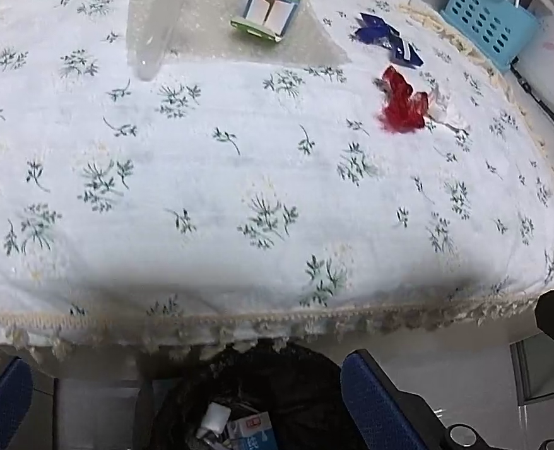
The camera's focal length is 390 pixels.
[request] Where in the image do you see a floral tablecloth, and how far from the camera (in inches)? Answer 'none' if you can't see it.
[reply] x=127, y=193, 9.8 in
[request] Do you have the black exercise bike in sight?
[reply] no
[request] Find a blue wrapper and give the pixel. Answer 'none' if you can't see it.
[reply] x=388, y=36
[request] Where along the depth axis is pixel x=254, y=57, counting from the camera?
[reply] approximately 14.3 in
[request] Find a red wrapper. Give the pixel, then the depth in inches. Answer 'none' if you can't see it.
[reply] x=402, y=101, 14.7 in
